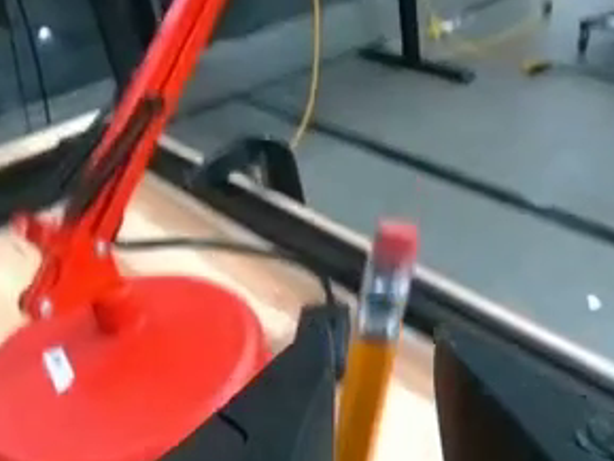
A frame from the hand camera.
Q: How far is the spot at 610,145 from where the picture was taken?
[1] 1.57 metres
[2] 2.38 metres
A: 2
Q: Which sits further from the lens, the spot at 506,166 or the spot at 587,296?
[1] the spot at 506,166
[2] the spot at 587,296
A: 1
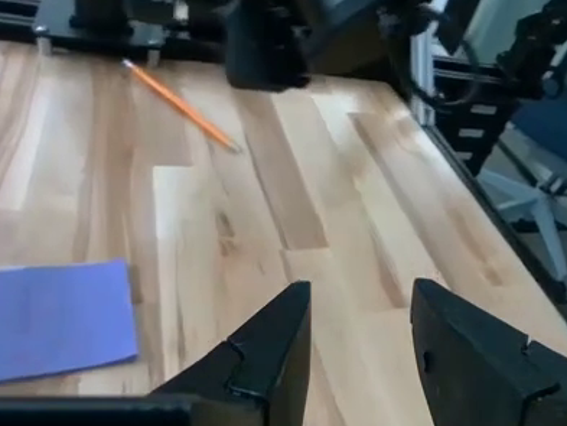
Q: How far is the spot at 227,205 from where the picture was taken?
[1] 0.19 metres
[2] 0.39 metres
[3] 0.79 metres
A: 2
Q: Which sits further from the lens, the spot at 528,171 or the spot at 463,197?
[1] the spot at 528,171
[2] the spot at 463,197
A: 1
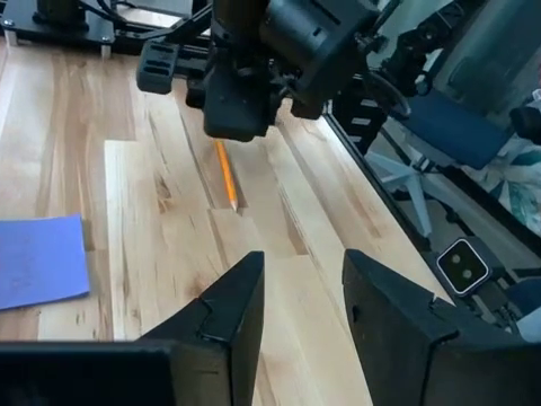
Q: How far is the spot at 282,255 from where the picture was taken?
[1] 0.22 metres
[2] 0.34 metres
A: 2
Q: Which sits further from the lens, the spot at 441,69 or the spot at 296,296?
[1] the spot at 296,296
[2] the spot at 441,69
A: 2
